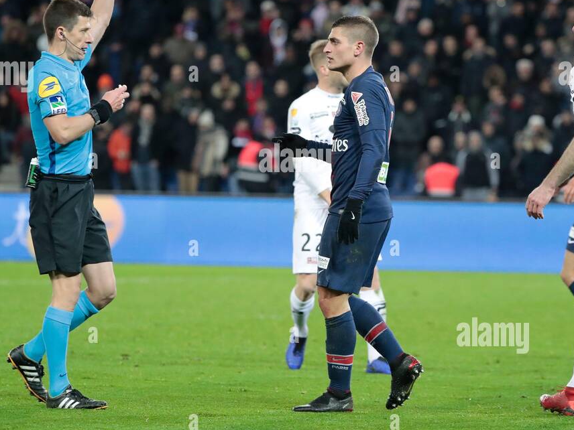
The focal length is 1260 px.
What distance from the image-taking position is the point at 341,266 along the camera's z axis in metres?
7.54

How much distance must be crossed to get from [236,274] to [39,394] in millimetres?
10514

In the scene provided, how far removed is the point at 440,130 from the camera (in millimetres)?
21618

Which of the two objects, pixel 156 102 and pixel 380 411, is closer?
pixel 380 411

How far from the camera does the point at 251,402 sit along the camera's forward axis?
26.8 feet

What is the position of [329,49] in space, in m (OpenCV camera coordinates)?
(0.26, -1.02, 7.77)

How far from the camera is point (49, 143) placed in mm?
7710

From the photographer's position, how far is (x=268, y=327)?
41.9 ft

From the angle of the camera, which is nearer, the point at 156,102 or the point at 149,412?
the point at 149,412

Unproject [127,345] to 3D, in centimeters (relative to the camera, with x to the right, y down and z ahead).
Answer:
(-142, 117, 1122)

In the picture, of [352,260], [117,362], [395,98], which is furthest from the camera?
[395,98]

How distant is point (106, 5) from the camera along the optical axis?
837 cm

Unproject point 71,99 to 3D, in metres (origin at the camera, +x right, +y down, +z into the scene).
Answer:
(-1.32, -0.71, 7.71)

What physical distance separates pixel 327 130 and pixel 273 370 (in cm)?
194

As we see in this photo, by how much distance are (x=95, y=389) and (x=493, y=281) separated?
985cm

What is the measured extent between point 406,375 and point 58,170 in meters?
2.46

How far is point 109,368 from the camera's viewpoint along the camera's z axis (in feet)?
32.0

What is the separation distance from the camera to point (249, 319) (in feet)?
44.0

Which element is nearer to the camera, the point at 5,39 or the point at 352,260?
the point at 352,260

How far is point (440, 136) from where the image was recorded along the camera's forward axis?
21.6 meters

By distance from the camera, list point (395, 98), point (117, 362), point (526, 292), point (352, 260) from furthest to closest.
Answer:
1. point (395, 98)
2. point (526, 292)
3. point (117, 362)
4. point (352, 260)

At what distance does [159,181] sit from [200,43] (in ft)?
10.2

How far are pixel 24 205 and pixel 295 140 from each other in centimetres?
1127
